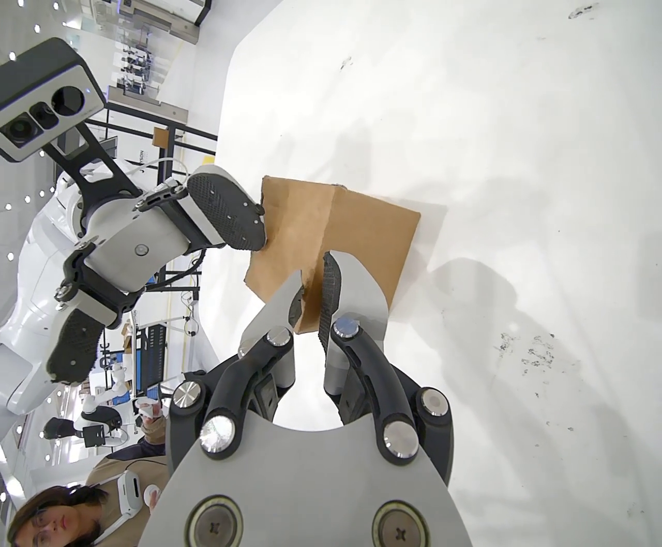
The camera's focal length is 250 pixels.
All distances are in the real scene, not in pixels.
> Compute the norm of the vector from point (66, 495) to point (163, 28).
4.708 m.
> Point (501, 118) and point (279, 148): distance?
0.260 m.
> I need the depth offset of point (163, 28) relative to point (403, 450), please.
3.009 m.
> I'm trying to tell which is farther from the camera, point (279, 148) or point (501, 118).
Point (279, 148).
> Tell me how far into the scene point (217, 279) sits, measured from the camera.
0.521 m.
